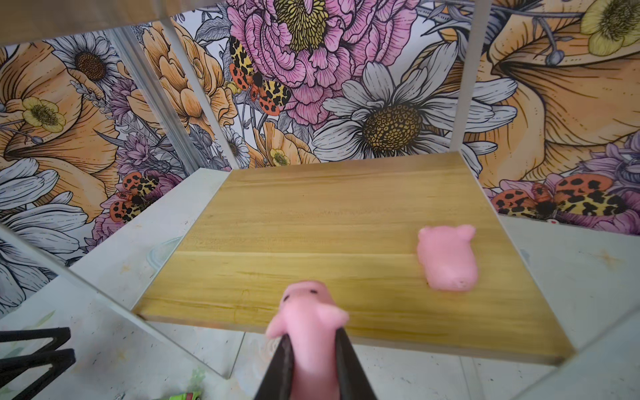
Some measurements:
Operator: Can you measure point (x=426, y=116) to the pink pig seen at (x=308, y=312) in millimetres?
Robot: 383
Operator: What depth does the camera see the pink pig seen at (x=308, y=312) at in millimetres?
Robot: 86
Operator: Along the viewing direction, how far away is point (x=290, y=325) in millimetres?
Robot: 85
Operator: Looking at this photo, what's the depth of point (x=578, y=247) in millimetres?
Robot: 319
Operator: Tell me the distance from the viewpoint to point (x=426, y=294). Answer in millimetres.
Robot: 147
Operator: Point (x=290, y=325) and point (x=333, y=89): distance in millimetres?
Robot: 411
